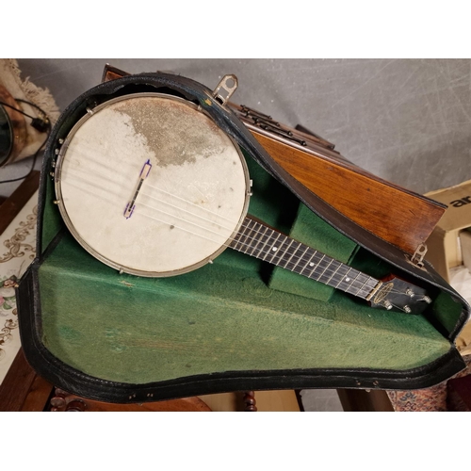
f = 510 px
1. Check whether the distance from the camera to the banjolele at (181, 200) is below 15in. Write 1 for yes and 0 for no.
0
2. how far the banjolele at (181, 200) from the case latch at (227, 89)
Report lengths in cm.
14.7cm
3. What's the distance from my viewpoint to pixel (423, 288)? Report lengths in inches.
29.2in
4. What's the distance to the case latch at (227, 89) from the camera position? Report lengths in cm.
58.6cm
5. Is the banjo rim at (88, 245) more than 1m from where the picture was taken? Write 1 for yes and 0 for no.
0
